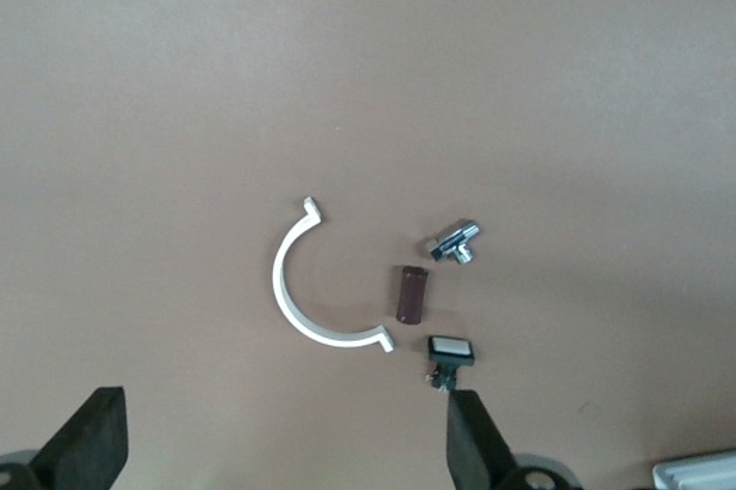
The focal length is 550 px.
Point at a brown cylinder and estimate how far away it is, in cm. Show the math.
Location: (415, 278)
Edge pixels: (407, 322), (416, 267)
Size in the image = √((416 − 407)² + (322 − 267)²) = 56 px
Physical size ≈ 6.4 cm
Depth = focal length × physical size / size in the image = 550 × 6.4 / 56 = 62.9 cm
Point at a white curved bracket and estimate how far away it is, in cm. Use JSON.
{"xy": [314, 331], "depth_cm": 63.5}
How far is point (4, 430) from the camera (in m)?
0.728
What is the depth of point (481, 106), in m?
0.579
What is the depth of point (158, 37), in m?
0.593
